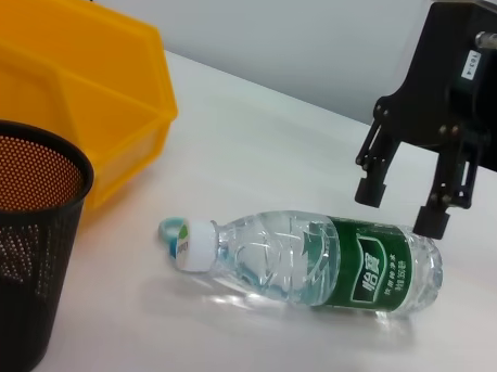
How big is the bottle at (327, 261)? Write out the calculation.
True size ≈ 17.8 cm
Opposite edges: (177, 240), (440, 278)
Size in pixels = √((440 − 177)² + (278 − 240)²) = 266 px
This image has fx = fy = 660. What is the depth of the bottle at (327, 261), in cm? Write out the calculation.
Depth = focal length × true size ÷ size in pixels = 660 × 17.8 ÷ 266 = 44.2 cm
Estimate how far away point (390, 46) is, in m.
0.83
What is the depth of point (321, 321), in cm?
43.8
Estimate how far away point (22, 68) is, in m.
0.40
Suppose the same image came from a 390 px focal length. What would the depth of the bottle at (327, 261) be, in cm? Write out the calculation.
Depth = focal length × true size ÷ size in pixels = 390 × 17.8 ÷ 266 = 26.1 cm
